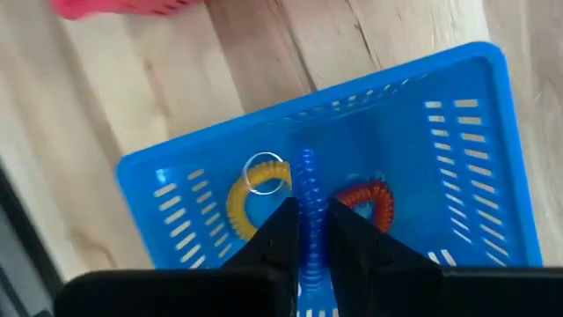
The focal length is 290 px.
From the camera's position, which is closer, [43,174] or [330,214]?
[330,214]

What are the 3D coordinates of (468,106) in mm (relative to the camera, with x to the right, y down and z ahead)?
(71, -21, 111)

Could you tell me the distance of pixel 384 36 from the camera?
0.148 m

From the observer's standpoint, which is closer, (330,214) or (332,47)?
(330,214)

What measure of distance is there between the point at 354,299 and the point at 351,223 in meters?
0.020

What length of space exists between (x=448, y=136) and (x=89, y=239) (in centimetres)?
24.2

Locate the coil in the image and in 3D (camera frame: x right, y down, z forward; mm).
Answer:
(307, 211), at (7, 18, 95)

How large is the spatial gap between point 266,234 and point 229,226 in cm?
11.3

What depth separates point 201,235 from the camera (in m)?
0.158

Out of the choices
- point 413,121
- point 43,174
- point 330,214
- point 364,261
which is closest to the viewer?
point 364,261

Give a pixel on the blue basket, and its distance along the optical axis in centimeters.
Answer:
[457,97], 11.5 centimeters

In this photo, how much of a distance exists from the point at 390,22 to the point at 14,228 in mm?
296

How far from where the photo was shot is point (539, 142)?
14.7 cm

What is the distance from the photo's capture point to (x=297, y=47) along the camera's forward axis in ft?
0.510

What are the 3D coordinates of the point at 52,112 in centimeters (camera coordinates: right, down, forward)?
(-15.6, -3.1, 18.8)

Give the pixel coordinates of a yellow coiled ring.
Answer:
(239, 204)

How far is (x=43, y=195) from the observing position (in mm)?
204

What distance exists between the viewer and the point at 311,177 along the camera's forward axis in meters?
0.100

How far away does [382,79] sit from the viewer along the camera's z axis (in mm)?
99

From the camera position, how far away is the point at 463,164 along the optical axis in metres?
0.127

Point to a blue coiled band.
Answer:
[306, 180]
